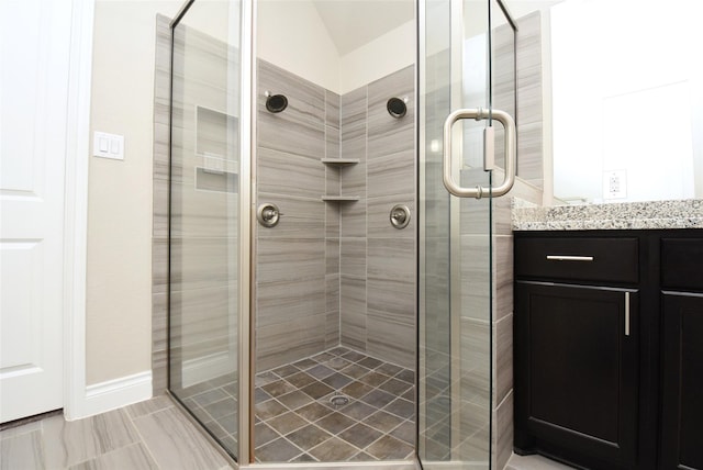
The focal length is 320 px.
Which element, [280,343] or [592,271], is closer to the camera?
[592,271]

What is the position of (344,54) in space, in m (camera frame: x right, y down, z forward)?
(-0.05, -1.39, 2.46)

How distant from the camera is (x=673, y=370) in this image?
958mm

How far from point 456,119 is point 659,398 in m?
1.06

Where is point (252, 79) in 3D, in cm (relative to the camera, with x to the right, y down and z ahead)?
(-34, -53, 110)

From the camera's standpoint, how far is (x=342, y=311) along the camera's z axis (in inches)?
93.4

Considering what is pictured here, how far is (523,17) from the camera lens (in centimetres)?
170

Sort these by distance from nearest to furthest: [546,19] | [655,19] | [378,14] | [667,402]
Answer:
[667,402]
[655,19]
[546,19]
[378,14]

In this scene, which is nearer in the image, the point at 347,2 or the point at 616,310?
the point at 616,310

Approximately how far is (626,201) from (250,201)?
1631 millimetres

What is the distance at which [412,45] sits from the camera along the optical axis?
6.88ft

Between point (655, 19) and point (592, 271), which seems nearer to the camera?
point (592, 271)

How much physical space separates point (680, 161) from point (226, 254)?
189cm

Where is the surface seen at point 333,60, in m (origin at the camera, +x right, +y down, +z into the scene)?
(-0.14, -1.33, 2.44)

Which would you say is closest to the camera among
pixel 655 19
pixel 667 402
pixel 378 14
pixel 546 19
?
pixel 667 402

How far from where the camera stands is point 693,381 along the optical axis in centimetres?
93

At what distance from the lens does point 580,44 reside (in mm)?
1603

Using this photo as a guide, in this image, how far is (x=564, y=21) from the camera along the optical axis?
1.64 metres

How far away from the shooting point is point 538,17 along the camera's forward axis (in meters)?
1.67

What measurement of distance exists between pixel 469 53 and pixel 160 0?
5.34 feet

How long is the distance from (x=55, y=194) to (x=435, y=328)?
65.3 inches

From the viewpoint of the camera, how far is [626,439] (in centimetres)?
101

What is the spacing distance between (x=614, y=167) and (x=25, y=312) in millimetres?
2667
